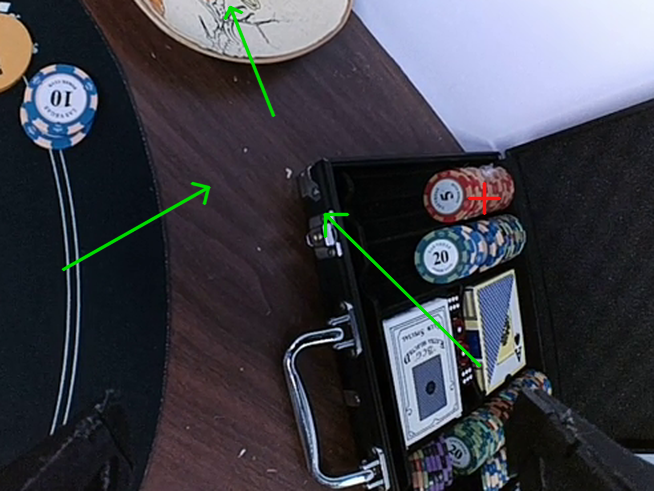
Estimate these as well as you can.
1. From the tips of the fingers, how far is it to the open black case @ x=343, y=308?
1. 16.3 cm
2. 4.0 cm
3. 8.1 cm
1
